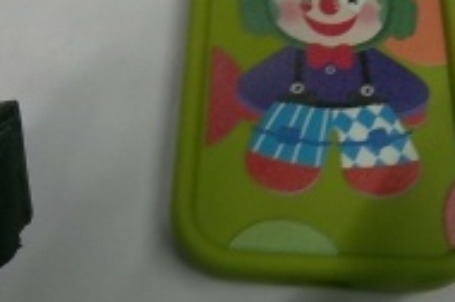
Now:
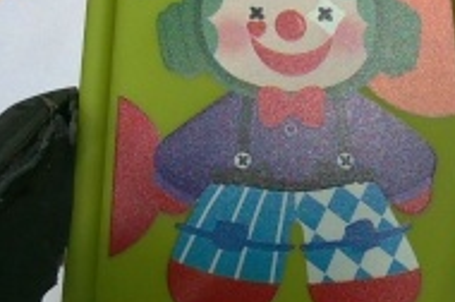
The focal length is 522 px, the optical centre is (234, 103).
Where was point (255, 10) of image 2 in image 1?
moved
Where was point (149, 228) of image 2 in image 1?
moved
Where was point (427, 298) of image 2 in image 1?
moved
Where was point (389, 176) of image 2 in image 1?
moved
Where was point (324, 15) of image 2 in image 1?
moved
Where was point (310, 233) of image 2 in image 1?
moved
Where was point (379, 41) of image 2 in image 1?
moved
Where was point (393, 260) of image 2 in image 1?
moved
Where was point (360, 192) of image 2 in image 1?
moved
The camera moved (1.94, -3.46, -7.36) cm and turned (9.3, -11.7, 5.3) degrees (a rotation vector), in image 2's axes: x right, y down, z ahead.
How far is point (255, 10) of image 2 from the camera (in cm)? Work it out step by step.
In image 1: it moved, so can't triangulate
Estimated depth ≈ 9.2 cm
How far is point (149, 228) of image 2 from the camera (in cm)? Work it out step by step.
In image 1: it moved, so can't triangulate
Estimated depth ≈ 8.3 cm
